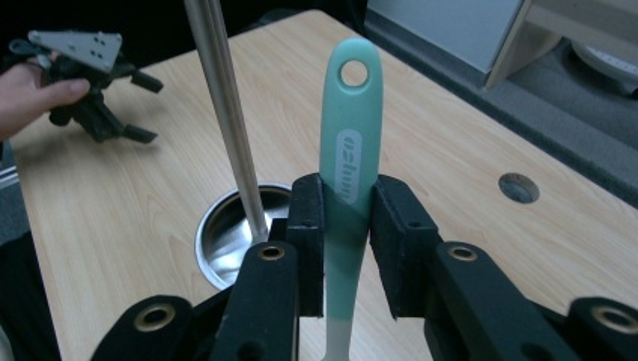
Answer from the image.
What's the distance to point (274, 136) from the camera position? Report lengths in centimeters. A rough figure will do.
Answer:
47 cm
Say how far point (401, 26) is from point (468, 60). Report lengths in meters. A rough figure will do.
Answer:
0.42 m
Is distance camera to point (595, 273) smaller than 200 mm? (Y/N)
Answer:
N
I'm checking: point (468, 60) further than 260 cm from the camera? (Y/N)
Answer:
N
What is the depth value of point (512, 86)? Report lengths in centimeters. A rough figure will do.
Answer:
153 cm
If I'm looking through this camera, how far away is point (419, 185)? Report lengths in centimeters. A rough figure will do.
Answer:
42 cm
